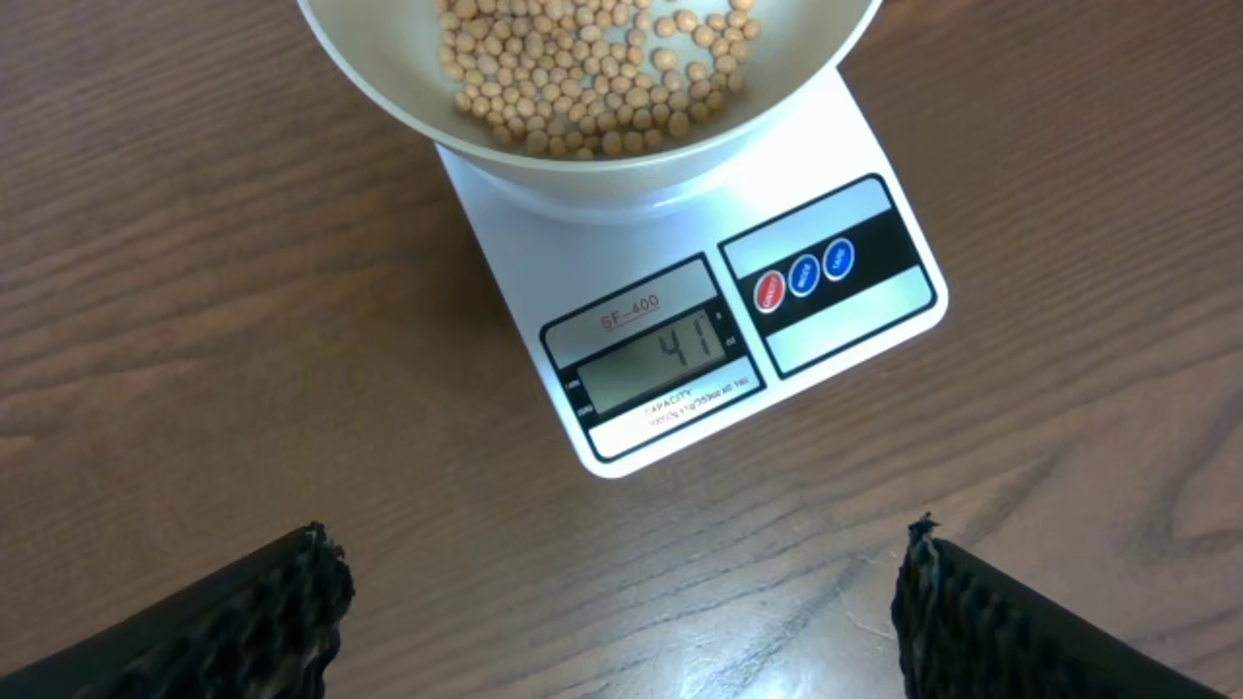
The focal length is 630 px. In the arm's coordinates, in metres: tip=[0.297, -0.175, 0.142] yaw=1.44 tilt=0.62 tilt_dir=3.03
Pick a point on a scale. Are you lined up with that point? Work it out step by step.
Scale: pixel (702, 298)
Going straight down, the gripper lands at: (626, 502)
Offset right in the picture ≈ 0.027 m
Offset up in the picture ≈ 0.075 m
Picture right, in the arm's axes = (cos(yaw), sin(yaw)) = (cos(1.44), sin(1.44)) = (0.130, 0.991)
Picture up, in the arm's axes = (-sin(yaw), cos(yaw)) = (-0.991, 0.130)
Move = offset right × picture right + offset up × picture up = 0.027 × (0.130, 0.991) + 0.075 × (-0.991, 0.130) = (-0.071, 0.037) m
Goal = tip + move = (0.297, -0.175) + (-0.071, 0.037) = (0.226, -0.138) m
Length of the move = √((-0.071)² + 0.037²) = 0.080 m
Lined up (within 0.02 m)? 0.080 ≥ 0.02, so no
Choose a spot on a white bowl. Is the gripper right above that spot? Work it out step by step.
White bowl: pixel (377, 35)
Going straight down, the gripper lands at: (626, 502)
Offset right in the picture ≈ -0.079 m
Offset up in the picture ≈ 0.146 m
Picture right, in the arm's axes = (cos(yaw), sin(yaw)) = (cos(1.44), sin(1.44)) = (0.130, 0.991)
Picture up, in the arm's axes = (-sin(yaw), cos(yaw)) = (-0.991, 0.130)
Move = offset right × picture right + offset up × picture up = -0.079 × (0.130, 0.991) + 0.146 × (-0.991, 0.130) = (-0.155, -0.059) m
Goal = tip + move = (0.297, -0.175) + (-0.155, -0.059) = (0.142, -0.234) m
Length of the move = √((-0.155)² + (-0.059)²) = 0.166 m
Lined up (within 0.02 m)? 0.166 ≥ 0.02, so no
